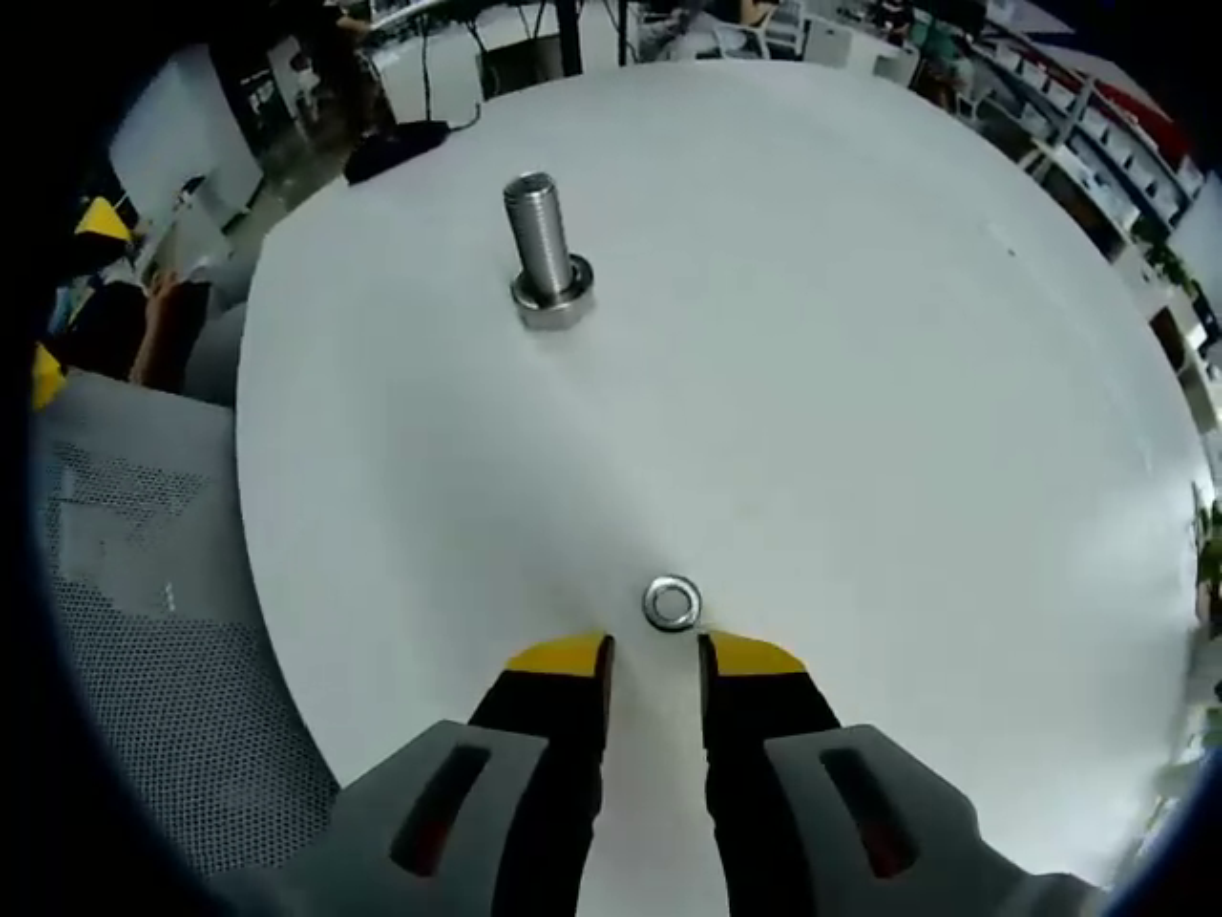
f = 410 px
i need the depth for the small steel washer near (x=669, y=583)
roughly 0.129 meters
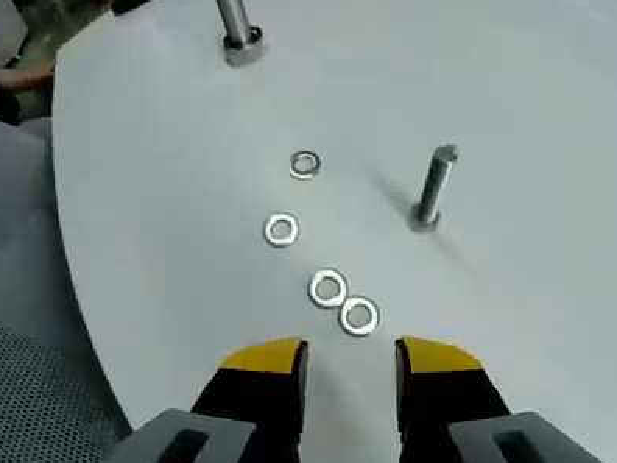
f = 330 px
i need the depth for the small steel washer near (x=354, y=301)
roughly 0.149 meters
